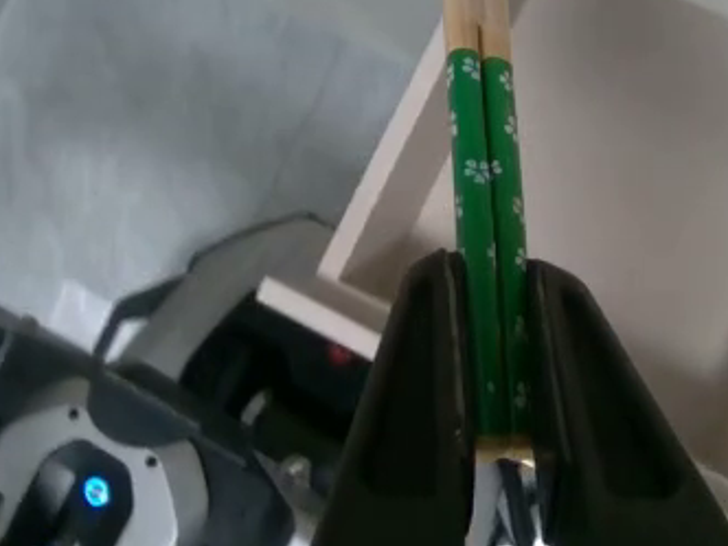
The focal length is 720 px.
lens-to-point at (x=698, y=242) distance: 0.61 m
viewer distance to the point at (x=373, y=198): 0.54 m
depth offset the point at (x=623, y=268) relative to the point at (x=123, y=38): -0.59 m
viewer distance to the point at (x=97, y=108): 1.22 m
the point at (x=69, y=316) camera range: 1.23 m
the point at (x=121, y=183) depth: 1.21 m
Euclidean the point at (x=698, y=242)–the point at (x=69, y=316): 1.00 m
